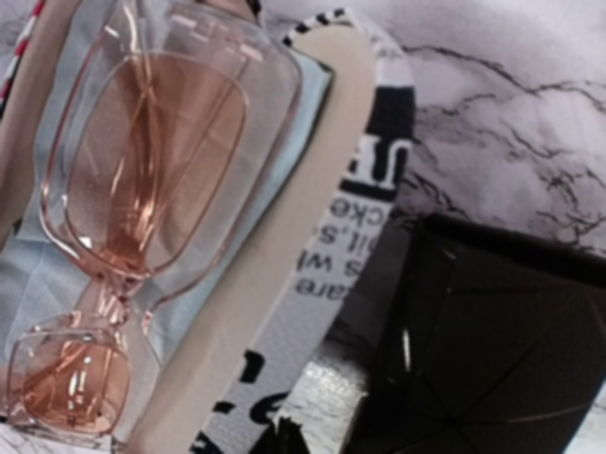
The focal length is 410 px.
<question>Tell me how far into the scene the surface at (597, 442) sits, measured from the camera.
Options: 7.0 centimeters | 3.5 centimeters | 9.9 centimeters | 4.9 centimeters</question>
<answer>9.9 centimeters</answer>
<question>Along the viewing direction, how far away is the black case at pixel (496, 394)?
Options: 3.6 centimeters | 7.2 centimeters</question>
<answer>7.2 centimeters</answer>
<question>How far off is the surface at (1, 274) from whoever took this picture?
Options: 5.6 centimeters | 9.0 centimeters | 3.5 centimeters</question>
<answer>9.0 centimeters</answer>
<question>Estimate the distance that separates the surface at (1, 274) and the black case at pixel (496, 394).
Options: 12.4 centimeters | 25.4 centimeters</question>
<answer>12.4 centimeters</answer>
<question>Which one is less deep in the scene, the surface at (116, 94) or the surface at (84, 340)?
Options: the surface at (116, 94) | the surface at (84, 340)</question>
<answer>the surface at (116, 94)</answer>
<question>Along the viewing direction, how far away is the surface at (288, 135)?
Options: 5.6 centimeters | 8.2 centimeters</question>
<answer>8.2 centimeters</answer>
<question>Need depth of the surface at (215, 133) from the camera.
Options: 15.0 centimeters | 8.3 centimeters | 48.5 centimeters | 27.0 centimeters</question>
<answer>8.3 centimeters</answer>
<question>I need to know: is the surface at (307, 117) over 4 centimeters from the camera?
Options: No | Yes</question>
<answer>Yes</answer>
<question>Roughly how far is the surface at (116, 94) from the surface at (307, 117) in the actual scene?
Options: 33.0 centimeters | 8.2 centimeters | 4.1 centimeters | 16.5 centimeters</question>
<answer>4.1 centimeters</answer>
